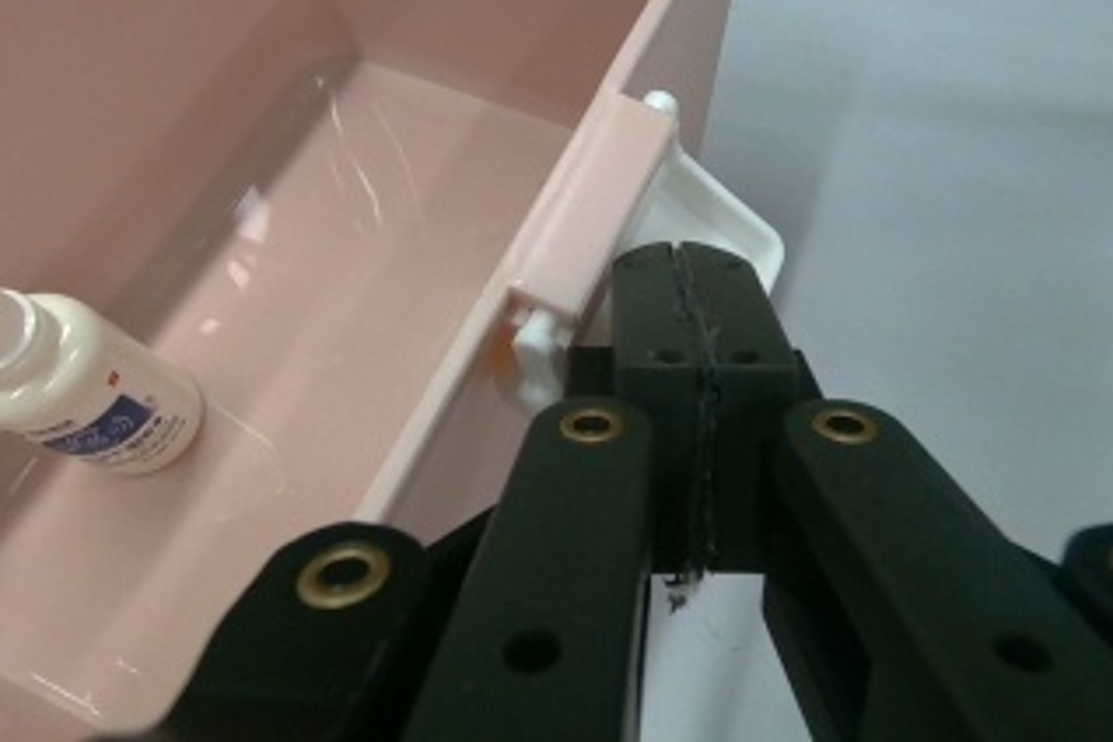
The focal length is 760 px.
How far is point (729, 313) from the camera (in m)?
0.092
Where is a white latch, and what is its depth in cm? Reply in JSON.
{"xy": [708, 218], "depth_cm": 10.7}
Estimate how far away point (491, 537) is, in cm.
6.1
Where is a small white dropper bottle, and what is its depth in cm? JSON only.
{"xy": [50, 379], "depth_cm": 16.0}
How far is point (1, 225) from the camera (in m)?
0.192
